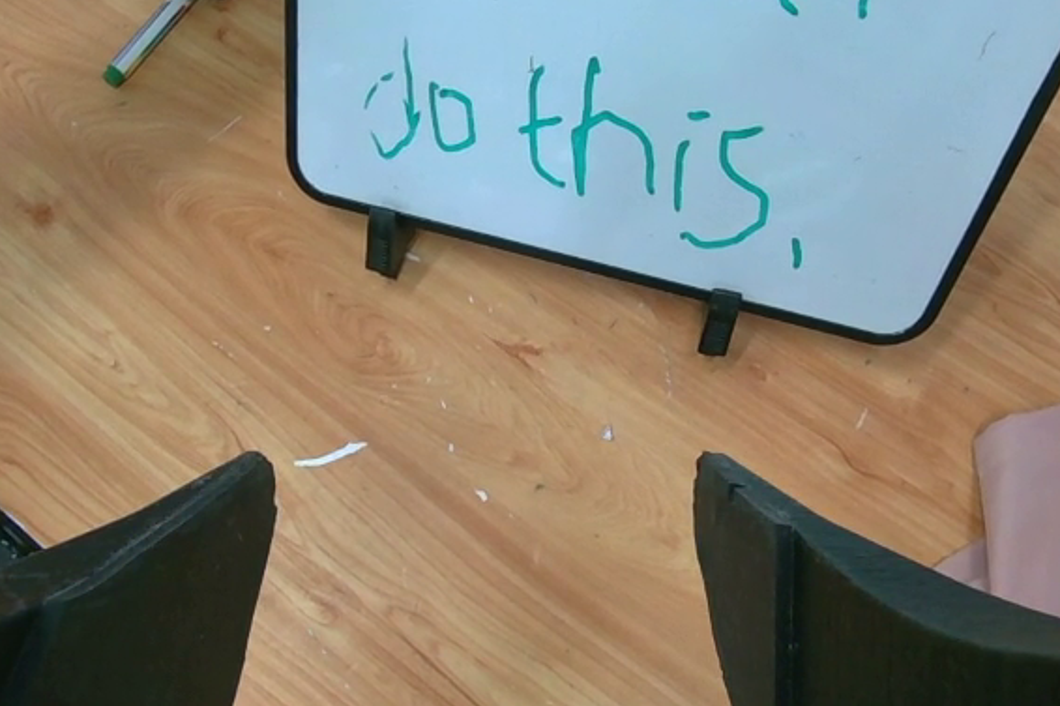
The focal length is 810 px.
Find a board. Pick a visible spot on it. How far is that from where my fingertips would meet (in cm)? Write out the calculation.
Where the fingertips would meet: pixel (483, 473), depth ≈ 14.9 cm
Board: pixel (695, 109), depth ≈ 31.9 cm
Ahead = object depth - fingertip depth = 31.9 - 14.9 = 17.0 cm
Right of the fingertips ≈ 7.8 cm
Down from the fingertips ≈ -12.2 cm
Straight-line distance = √(ahead² + right² + down²) = √(17.0² + 7.8² + (-12.2)²) = 22.3 cm
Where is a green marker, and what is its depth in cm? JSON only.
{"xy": [161, 25], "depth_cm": 45.0}
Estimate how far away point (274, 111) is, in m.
0.436
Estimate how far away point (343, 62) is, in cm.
34.4
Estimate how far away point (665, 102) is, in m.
0.320
